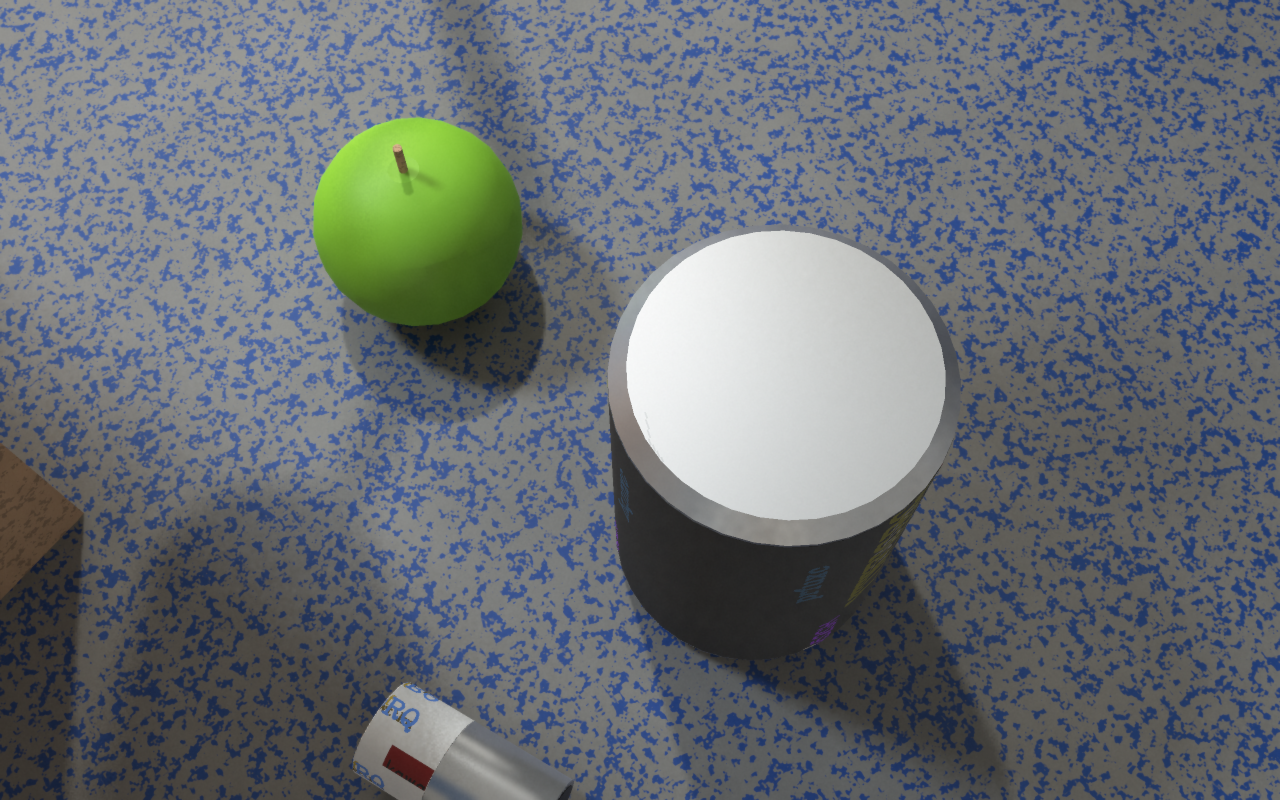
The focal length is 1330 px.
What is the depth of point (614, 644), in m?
0.364
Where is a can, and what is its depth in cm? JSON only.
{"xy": [772, 433], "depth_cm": 27.0}
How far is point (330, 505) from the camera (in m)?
0.380
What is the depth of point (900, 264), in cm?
41.1
